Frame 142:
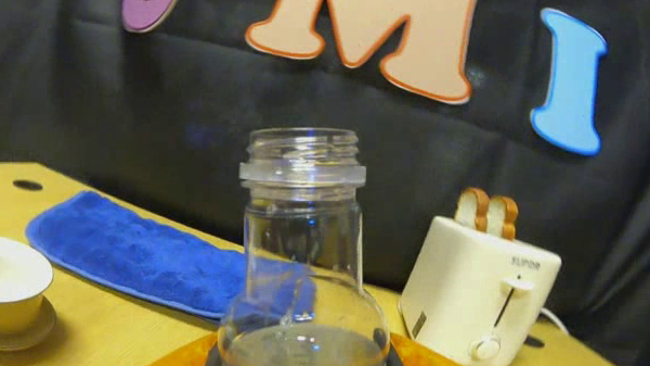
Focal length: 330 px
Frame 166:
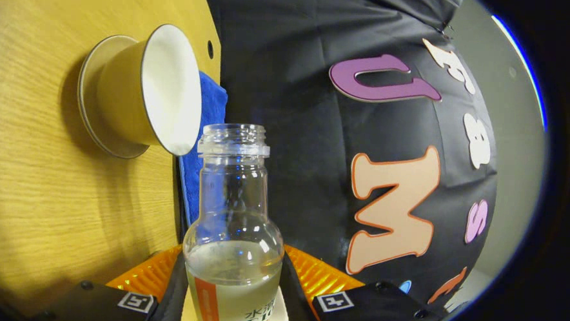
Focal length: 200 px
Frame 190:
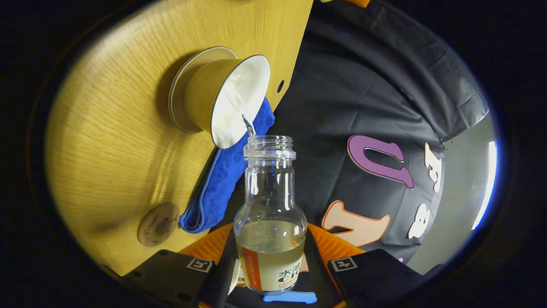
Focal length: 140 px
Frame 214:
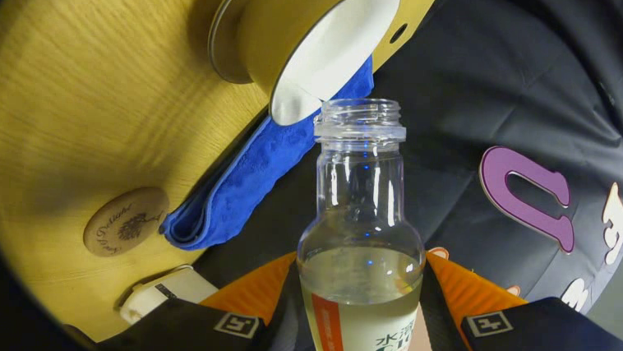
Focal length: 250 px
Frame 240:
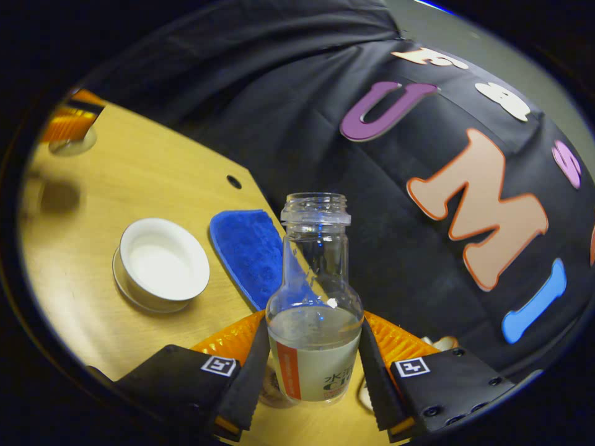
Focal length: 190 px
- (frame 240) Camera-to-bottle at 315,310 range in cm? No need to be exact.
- 10 centimeters
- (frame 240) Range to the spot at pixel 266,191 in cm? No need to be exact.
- 61 centimeters
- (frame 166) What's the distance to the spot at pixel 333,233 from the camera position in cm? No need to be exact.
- 46 centimeters
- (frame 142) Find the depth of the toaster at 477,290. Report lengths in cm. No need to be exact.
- 27 centimeters
